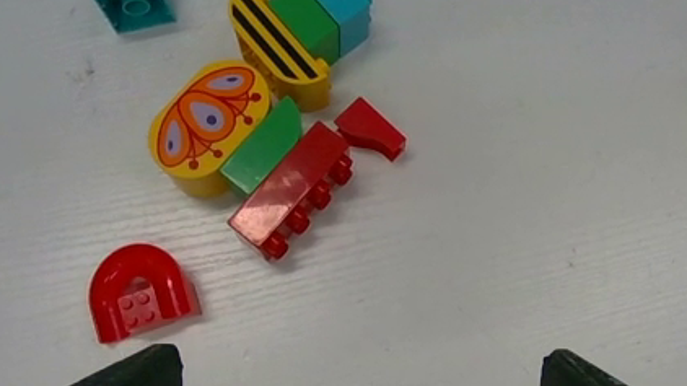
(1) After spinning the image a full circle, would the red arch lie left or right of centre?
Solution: left
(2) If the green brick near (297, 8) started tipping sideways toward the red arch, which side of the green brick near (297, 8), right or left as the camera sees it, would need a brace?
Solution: left
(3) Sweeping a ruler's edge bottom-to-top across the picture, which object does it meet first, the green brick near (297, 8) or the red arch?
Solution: the red arch
